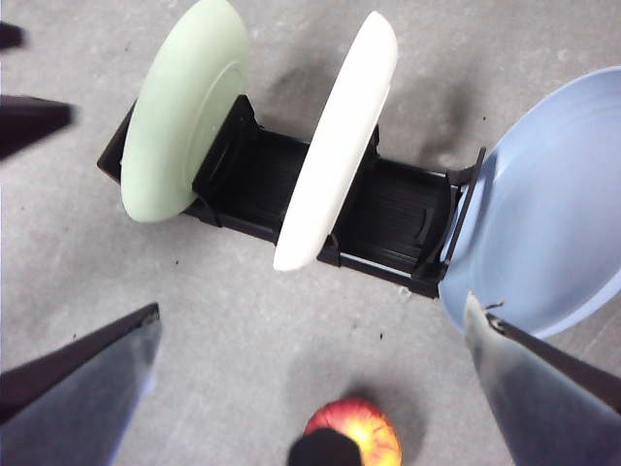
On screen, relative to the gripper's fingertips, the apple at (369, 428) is lower.
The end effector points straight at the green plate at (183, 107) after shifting 3.7 inches to the left and 1.7 inches up.
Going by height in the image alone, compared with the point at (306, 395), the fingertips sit higher.
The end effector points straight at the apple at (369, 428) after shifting 1.4 inches to the right and 6.3 inches down.
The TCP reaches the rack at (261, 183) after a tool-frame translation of 2.2 inches to the left, 1.7 inches down and 12.5 inches forward.
